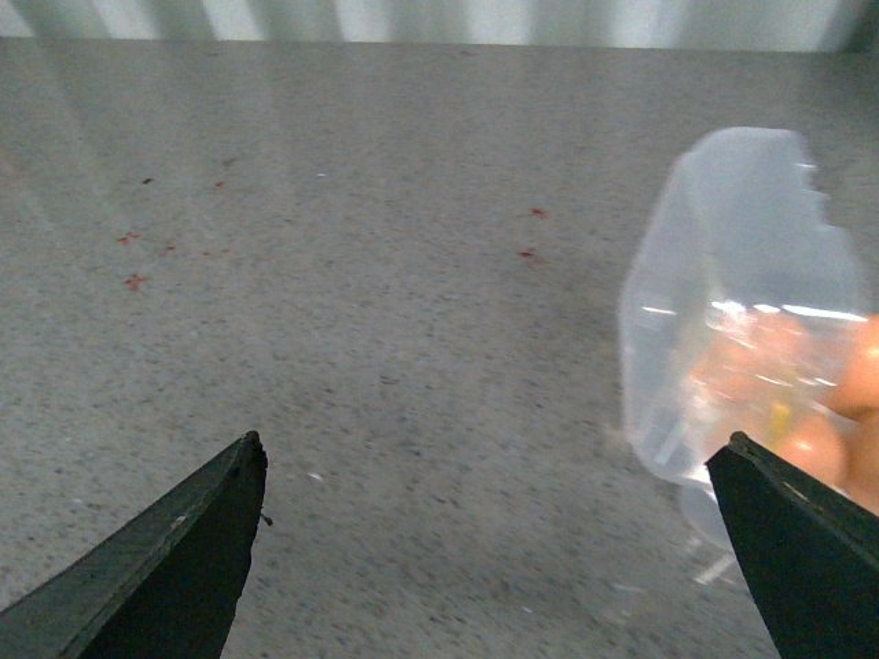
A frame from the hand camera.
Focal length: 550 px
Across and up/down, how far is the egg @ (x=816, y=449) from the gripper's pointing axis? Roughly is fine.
Right by 0.12 metres, down by 0.06 metres.
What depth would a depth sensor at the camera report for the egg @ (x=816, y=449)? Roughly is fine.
0.18 metres.
